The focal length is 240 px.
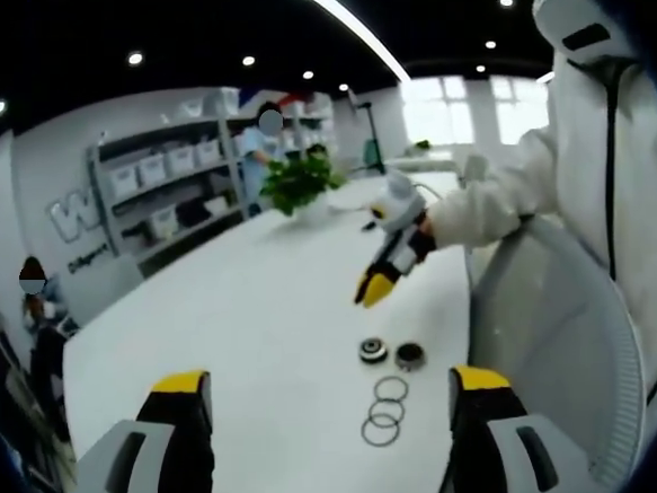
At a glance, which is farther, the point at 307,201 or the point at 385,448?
the point at 307,201

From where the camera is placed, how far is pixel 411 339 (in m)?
0.340

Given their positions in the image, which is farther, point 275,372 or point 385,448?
point 275,372

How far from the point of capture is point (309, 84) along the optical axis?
423.5 centimetres

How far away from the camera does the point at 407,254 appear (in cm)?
31.3

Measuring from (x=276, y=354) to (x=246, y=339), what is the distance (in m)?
0.088

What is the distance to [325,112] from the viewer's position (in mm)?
4255

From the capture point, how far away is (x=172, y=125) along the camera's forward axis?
176.1 cm

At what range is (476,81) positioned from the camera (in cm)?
338.6

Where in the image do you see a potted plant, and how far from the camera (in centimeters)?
(299, 186), 92.1 centimeters

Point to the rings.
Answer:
(387, 411)

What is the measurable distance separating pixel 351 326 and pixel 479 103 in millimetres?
5378

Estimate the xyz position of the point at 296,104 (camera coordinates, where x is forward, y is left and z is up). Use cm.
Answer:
(332.9, 49.2, 227.3)

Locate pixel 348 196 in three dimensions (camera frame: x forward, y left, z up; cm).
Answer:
(141.8, -12.2, 29.8)

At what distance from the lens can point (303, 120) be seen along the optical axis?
12.683ft

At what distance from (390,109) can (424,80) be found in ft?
3.511

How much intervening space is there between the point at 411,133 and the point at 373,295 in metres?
5.158

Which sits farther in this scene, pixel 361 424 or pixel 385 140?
pixel 385 140

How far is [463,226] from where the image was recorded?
322 millimetres
